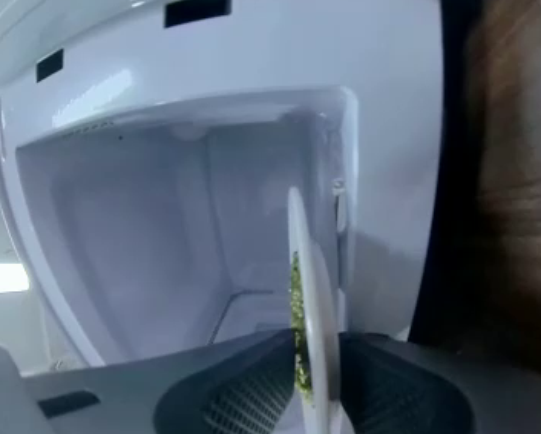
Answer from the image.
> What distance is the surface at column 187, row 212 from the camera at?
(a) 661 millimeters
(b) 160 millimeters
(c) 326 millimeters
(c) 326 millimeters
> Find the distance between the surface at column 492, row 46 and the surface at column 219, row 275.
(a) 421 millimeters
(b) 265 millimeters
(a) 421 millimeters
> How far does the surface at column 184, row 279 lie from the point of view of this shot?
(a) 491 millimeters
(b) 306 millimeters
(c) 190 millimeters
(b) 306 millimeters
> What's the depth to the surface at column 227, row 97?
(a) 146 millimeters
(b) 78 millimeters
(b) 78 millimeters
> Straight-line distance, the surface at column 184, row 279 to the surface at column 227, row 97?
(a) 133 millimeters
(b) 1216 millimeters
(c) 278 millimeters
(d) 582 millimeters
(c) 278 millimeters
> Which one is closer to the lens, the surface at column 485, row 83 or the surface at column 219, row 275, in this image?
(a) the surface at column 485, row 83
(b) the surface at column 219, row 275
(a) the surface at column 485, row 83
> In this picture, how far from the camera is the surface at column 492, row 46?
(a) 45 millimeters
(b) 28 millimeters
(a) 45 millimeters
